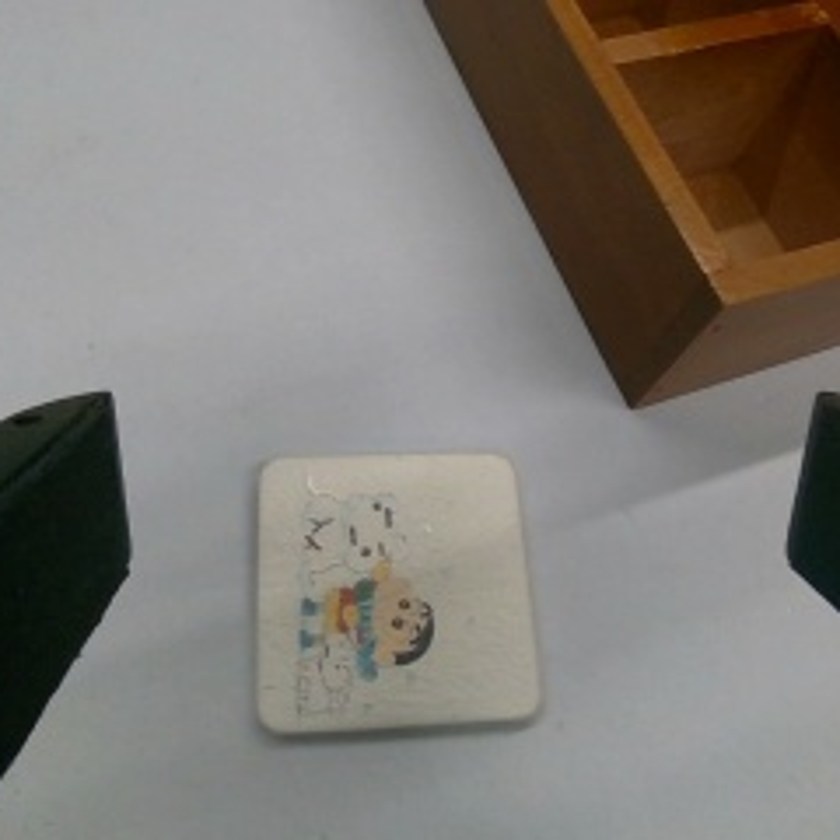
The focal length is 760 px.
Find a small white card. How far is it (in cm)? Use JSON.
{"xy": [397, 603], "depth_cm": 16.1}
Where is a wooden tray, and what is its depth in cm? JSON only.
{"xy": [810, 169], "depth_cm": 19.1}
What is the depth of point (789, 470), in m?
0.185
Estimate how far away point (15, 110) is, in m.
0.208
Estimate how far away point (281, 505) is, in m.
0.170
